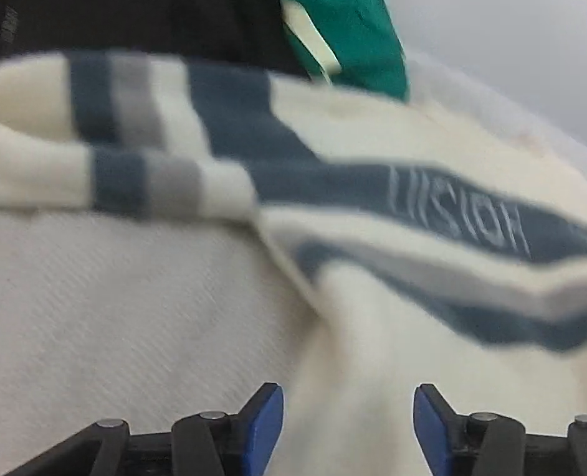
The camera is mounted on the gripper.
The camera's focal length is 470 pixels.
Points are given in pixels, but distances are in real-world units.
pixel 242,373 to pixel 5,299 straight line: 14 cm
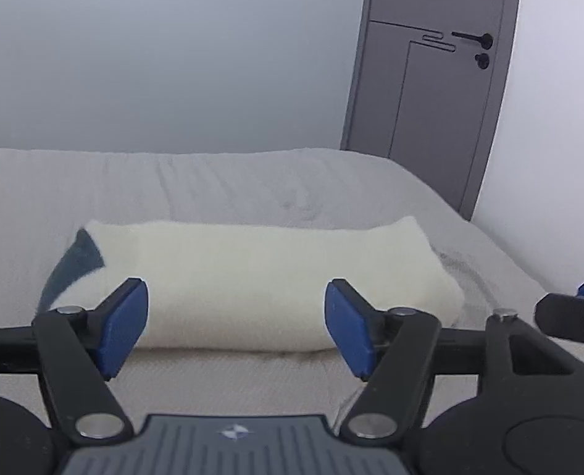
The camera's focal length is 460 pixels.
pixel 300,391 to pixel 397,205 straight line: 50 cm
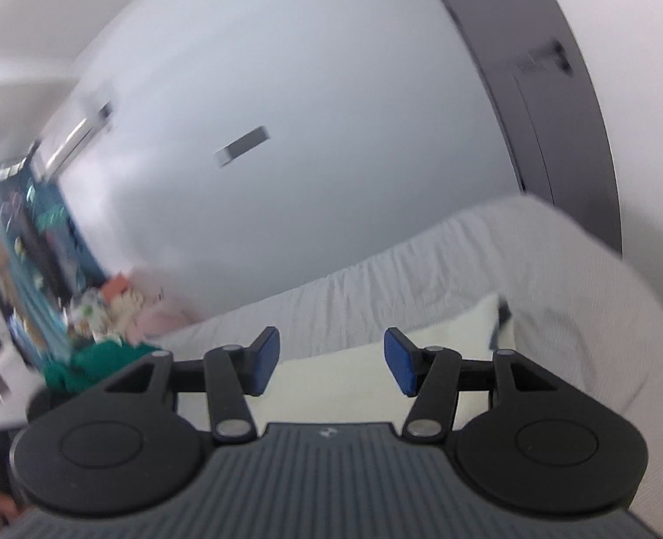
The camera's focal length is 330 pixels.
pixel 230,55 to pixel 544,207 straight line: 172 cm
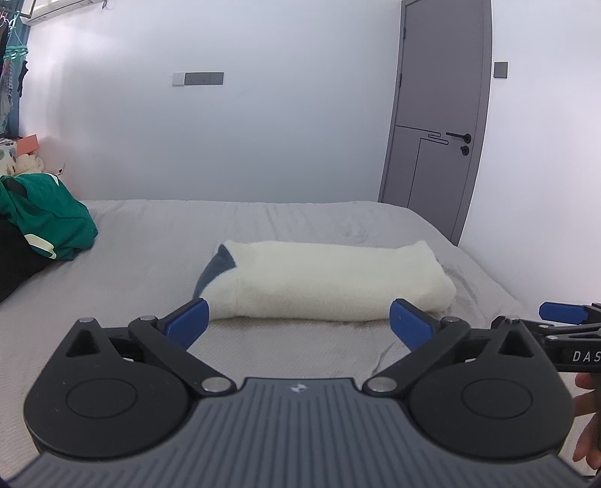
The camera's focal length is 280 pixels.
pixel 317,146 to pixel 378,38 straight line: 95 cm
